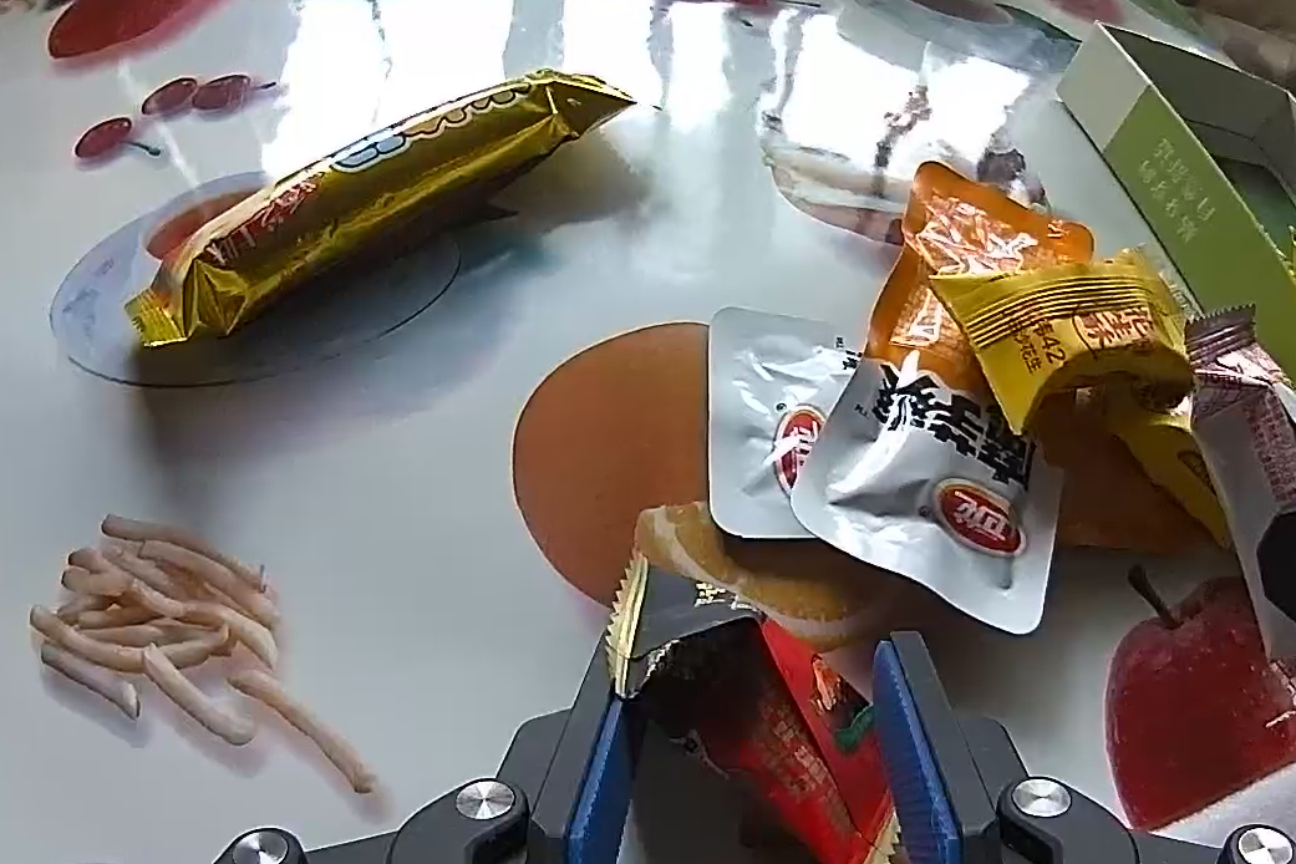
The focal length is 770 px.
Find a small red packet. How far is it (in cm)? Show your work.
Pixel: (742, 694)
Edges: (717, 770), (816, 653)
Size in pixels = sqrt((816 - 717)^2 + (770 - 653)^2) = 153 px
Actual size: about 2.3 cm
Distance = focal length * actual size / size in pixels = 770 * 2.3 / 153 = 11.6 cm
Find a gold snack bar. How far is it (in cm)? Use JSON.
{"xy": [423, 172], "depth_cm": 14.8}
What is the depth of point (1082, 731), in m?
0.141
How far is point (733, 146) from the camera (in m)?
0.197
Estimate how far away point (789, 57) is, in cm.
22.7
